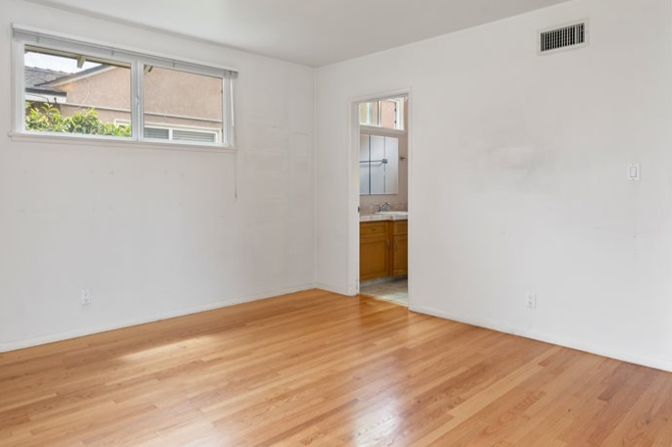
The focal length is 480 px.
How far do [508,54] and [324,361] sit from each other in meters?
2.86

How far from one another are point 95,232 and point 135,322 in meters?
0.87

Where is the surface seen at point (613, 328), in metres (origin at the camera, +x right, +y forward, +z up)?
(1.95, 3.67, -0.73)

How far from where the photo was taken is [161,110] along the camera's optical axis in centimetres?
427

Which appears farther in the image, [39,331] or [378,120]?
[378,120]

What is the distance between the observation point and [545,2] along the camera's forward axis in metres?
3.69

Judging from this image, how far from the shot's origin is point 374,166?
724cm

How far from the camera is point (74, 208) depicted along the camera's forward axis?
3727 millimetres

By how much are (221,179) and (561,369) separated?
3.26 m

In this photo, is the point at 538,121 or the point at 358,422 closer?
the point at 358,422

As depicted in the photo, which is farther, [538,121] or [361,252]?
[361,252]

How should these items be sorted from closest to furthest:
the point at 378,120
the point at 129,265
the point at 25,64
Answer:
the point at 25,64, the point at 129,265, the point at 378,120

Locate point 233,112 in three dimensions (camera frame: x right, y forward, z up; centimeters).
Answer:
(-106, 478, 115)

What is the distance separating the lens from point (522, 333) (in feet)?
13.5

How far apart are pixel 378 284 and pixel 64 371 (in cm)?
380

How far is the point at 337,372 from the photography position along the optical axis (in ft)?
10.8

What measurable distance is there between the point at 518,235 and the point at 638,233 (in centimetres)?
82

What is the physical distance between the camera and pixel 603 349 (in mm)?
3719

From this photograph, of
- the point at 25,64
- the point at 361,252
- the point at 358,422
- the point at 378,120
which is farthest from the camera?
the point at 378,120

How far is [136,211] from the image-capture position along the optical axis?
4115mm

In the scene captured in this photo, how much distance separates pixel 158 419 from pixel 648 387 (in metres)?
2.90

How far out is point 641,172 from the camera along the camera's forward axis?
3.46 meters

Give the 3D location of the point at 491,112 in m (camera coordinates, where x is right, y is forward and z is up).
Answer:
(1.30, 4.17, 0.96)
